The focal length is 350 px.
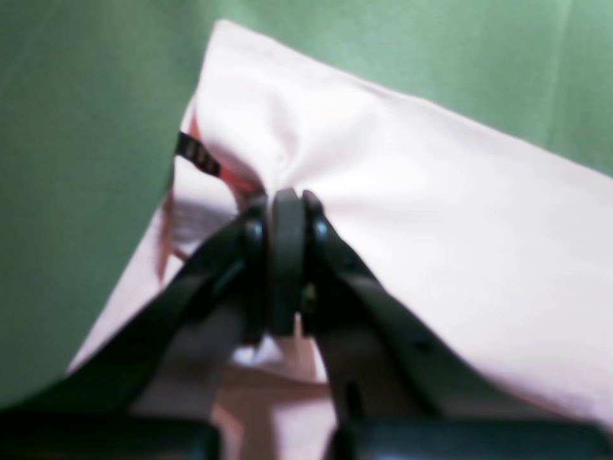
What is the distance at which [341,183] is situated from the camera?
148mm

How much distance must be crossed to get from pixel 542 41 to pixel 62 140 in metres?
0.253

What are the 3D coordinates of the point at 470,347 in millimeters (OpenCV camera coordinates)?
(67, 49, 149)

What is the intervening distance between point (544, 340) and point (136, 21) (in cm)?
24.4

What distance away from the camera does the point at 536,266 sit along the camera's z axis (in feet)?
0.553

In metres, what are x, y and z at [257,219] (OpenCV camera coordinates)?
(-0.015, -0.003, 0.103)

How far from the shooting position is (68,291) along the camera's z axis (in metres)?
0.136

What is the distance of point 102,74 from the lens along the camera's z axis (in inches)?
6.31

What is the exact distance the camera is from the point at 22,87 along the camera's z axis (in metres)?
0.153

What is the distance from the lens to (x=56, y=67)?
0.158 m

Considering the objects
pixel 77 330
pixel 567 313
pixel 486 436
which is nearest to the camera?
pixel 486 436

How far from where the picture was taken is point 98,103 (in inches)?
6.17

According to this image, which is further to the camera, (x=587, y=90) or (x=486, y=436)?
(x=587, y=90)

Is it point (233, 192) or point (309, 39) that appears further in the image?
point (309, 39)

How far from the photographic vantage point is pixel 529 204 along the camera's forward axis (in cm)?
17.4

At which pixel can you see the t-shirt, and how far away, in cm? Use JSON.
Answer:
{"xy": [372, 192], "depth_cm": 15.2}

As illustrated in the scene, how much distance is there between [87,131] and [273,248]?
0.118m
